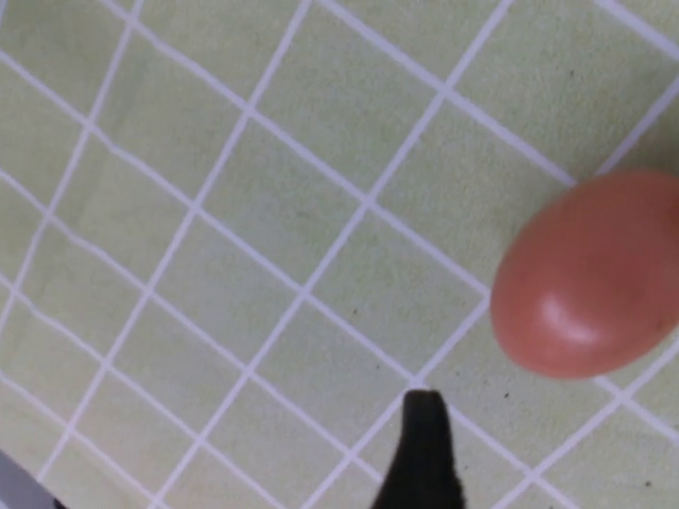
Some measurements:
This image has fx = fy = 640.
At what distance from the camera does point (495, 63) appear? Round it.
0.18 m.

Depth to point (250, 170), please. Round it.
0.22 m.

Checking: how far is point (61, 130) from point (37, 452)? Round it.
0.16 m.

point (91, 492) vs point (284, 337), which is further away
Point (91, 492).

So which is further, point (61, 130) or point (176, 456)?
Point (176, 456).

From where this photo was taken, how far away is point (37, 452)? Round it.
0.30 m.

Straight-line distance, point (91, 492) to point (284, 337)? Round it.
0.14 m.

